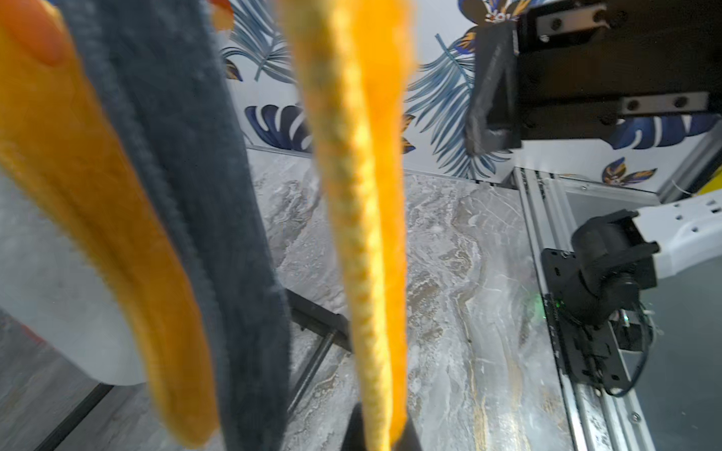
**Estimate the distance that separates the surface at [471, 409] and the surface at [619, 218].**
272 mm

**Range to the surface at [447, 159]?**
701 mm

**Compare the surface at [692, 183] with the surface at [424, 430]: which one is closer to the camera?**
the surface at [424, 430]

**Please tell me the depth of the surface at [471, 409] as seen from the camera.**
379 mm

